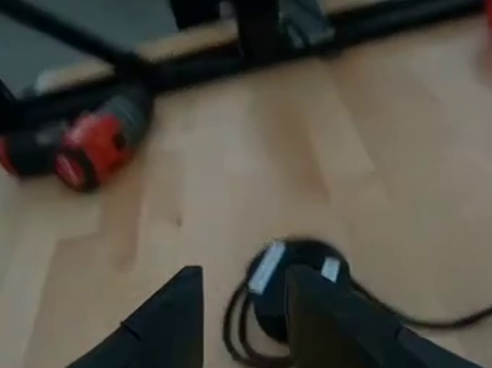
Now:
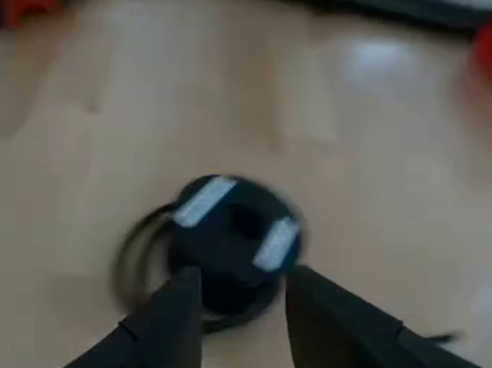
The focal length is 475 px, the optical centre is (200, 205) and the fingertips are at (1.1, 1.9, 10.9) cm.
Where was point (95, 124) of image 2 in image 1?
[184, 234]
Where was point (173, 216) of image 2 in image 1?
[248, 289]
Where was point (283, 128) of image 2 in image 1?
[324, 176]
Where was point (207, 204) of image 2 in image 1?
[268, 270]
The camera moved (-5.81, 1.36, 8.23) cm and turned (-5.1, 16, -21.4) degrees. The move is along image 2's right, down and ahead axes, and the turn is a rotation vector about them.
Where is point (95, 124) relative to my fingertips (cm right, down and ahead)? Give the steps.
In image 1: (184, 234)
Lens distortion: small
Without the rotation = (184, 234) rotated by (5.1, -16, 21.4) degrees = (47, 159)
Parallax in x = 47 - 95 = -48 px
Pixels from centre = 47 - 200 = -153 px
Depth = (focal length * move right - pixels from centre * move ahead) / parallax = (475 * (-5.81) - (-153) * 8.23) / (-48) = (-2759.75 - (-1259.19)) / (-48) = -1500.56 / (-48) = 31.3 cm
Right of the camera = (x - centre x) * depth / focal length = (95 - 200) * 31.3 / 475 = -6.9 cm
Down from the camera = (y - centre y) * depth / focal length = (124 - 205) * 31.3 / 475 = -5.3 cm
Offset = (right, down, depth) - fingertips = (-6.9, -5.3, 31.3) - (1.1, 1.9, 10.9) = (-8.0, -7.2, 20.4) cm
Between the fingers? no
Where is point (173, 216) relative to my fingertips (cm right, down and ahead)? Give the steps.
In image 1: (248, 289)
Lens distortion: small
Without the rotation = (248, 289) rotated by (5.1, -16, 21.4) degrees = (91, 235)
Parallax in x = 91 - 173 = -82 px
Pixels from centre = 91 - 200 = -109 px
Depth = (focal length * move right - pixels from centre * move ahead) / parallax = (475 * (-5.81) - (-109) * 8.23) / (-82) = (-2759.75 - (-897.07)) / (-82) = -1862.68 / (-82) = 22.7 cm
Right of the camera = (x - centre x) * depth / focal length = (173 - 200) * 22.7 / 475 = -1.3 cm
Down from the camera = (y - centre y) * depth / focal length = (216 - 205) * 22.7 / 475 = 0.5 cm
Offset = (right, down, depth) - fingertips = (-1.3, 0.5, 22.7) - (1.1, 1.9, 10.9) = (-2.4, -1.4, 11.8) cm
Between the fingers? no
